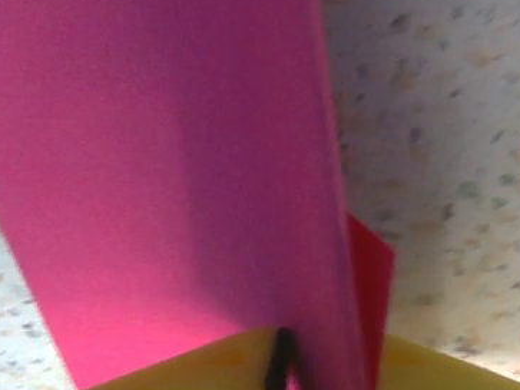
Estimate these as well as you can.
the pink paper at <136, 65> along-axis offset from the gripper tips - 1.9 cm
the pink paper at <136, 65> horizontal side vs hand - left
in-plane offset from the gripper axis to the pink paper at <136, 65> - left: 2.9 cm / up: 4.4 cm
